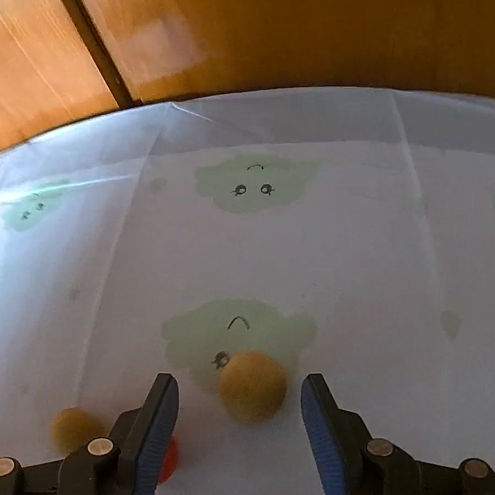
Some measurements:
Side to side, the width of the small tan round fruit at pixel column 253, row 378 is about 2.5 cm.
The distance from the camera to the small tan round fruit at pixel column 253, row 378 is 11.9 cm.
